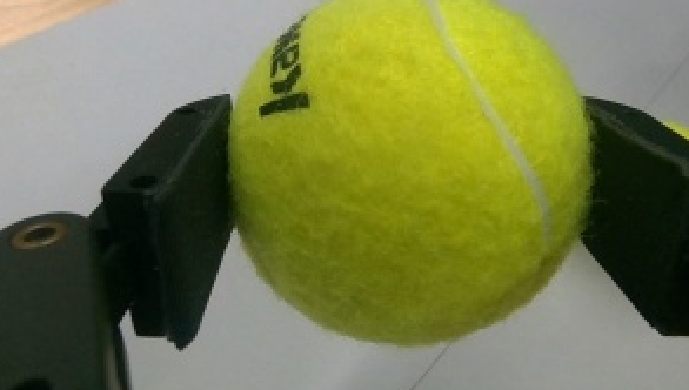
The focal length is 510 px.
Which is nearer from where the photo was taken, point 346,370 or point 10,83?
point 346,370

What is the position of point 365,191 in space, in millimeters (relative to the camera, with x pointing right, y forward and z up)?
(3, 79, 1)

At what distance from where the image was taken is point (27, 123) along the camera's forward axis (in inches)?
10.86

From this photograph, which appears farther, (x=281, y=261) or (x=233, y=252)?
(x=233, y=252)

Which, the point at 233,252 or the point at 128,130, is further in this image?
the point at 128,130

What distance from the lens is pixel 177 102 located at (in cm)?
29.2

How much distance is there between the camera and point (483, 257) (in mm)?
80

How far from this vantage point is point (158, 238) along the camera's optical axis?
0.255 feet

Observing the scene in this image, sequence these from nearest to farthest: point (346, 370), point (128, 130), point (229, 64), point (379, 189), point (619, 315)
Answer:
point (379, 189)
point (346, 370)
point (619, 315)
point (128, 130)
point (229, 64)

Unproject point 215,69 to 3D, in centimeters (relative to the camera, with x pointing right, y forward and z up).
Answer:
(-7.8, 31.1, 7.7)

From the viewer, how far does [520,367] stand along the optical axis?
0.716ft

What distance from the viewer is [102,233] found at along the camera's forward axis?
0.262 feet

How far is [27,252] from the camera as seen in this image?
0.07 meters

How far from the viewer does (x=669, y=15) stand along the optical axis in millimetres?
400

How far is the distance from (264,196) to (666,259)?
0.07 meters

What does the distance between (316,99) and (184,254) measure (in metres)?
0.03

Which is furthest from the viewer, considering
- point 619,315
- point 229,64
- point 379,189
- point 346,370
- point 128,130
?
point 229,64

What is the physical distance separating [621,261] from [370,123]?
0.178ft

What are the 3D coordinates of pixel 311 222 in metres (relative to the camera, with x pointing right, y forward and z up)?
(-0.005, 0.084, -0.004)

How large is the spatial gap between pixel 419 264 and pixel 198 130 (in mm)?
46

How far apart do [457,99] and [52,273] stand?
61 millimetres

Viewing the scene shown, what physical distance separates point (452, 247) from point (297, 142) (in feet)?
0.10

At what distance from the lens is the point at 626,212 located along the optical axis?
0.293 ft
